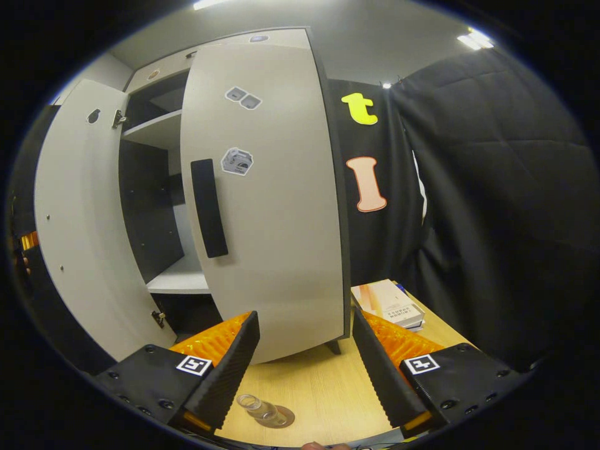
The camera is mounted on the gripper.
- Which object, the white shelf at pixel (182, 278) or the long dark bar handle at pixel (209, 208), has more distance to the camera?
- the white shelf
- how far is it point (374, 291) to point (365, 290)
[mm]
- ~38mm
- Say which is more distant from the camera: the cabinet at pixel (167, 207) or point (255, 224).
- the cabinet at pixel (167, 207)
